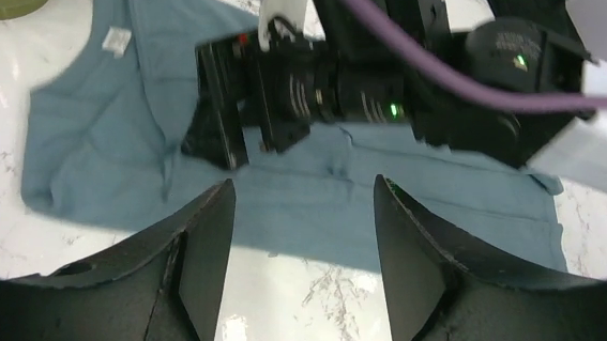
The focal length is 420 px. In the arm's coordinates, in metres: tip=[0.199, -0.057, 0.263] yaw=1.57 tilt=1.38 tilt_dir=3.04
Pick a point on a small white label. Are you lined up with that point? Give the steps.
Small white label: at (119, 36)
Spot straight below the gripper: (171, 284)
Gap right in the picture: about -0.085 m
Gap up in the picture: about 0.230 m
Picture right, in the arm's axes = (cos(yaw), sin(yaw)) = (cos(1.57), sin(1.57)) = (0.001, 1.000)
Picture up, in the arm's axes = (-sin(yaw), cos(yaw)) = (-1.000, 0.001)
Move = gap right * picture right + gap up * picture up = -0.085 * (0.001, 1.000) + 0.230 * (-1.000, 0.001) = (-0.230, -0.085) m
Goal = tip + move = (0.199, -0.057) + (-0.230, -0.085) = (-0.031, -0.142) m
Length of the move = sqrt((-0.230)^2 + (-0.085)^2) = 0.245 m
Lined up (within 0.02 m)? 0.245 >= 0.02, so no
